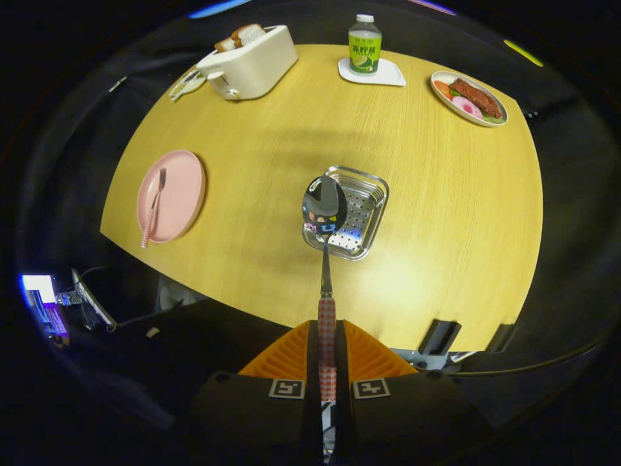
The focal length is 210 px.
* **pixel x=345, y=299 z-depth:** 306 mm
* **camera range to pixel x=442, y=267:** 278 mm
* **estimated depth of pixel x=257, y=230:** 344 mm
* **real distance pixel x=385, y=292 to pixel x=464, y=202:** 213 mm
